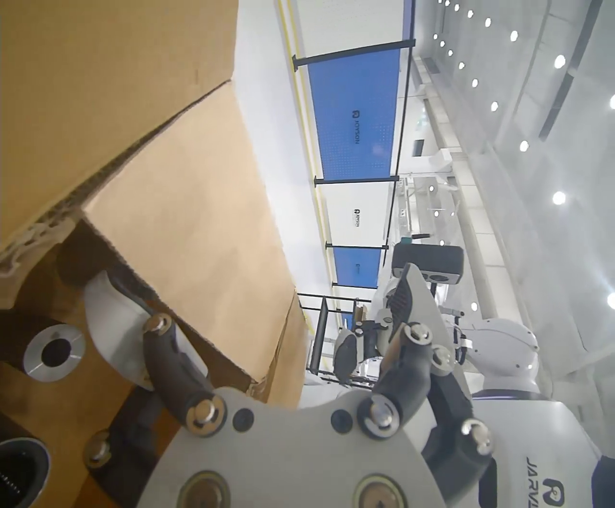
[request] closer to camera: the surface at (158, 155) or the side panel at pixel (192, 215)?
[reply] The surface at (158, 155).
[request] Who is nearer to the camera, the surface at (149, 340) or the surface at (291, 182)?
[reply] The surface at (149, 340).
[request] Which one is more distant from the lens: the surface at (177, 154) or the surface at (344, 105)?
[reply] The surface at (344, 105).
